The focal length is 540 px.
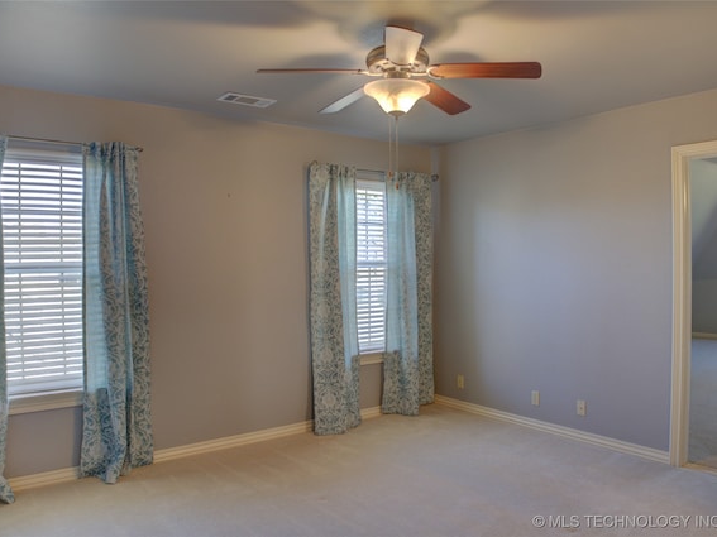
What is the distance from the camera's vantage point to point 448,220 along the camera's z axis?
17.6 feet

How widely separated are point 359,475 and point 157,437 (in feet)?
4.86

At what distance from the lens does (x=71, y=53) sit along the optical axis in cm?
287

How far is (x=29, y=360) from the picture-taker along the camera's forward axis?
3.44 meters

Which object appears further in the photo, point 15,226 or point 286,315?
point 286,315

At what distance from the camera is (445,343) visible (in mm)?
5403

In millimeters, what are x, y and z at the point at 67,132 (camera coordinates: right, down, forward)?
(-1907, -895, 3560)

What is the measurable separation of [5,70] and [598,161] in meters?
4.04

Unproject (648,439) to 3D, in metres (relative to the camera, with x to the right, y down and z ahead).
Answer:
(2.09, 1.23, 3.93)

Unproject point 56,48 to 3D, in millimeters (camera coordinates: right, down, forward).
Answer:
(-1560, -1136, 2803)

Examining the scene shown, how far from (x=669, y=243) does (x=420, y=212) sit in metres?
2.16

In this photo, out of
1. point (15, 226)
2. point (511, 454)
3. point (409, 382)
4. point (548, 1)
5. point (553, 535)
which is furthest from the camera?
point (409, 382)

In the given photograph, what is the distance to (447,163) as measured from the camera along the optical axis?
5.36 metres

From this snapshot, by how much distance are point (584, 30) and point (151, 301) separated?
10.4 feet

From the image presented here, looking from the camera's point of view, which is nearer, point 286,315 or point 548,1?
point 548,1

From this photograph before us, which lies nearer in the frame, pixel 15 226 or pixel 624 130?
pixel 15 226

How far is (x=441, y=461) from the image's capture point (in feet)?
12.6

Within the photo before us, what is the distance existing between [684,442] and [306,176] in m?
3.45

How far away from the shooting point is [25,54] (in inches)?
113

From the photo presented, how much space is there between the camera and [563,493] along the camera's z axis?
130 inches

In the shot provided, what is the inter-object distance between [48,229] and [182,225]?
2.85 ft

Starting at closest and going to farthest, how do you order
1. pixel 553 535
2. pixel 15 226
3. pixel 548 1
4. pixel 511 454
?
pixel 548 1 → pixel 553 535 → pixel 15 226 → pixel 511 454

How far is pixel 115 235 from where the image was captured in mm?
3598
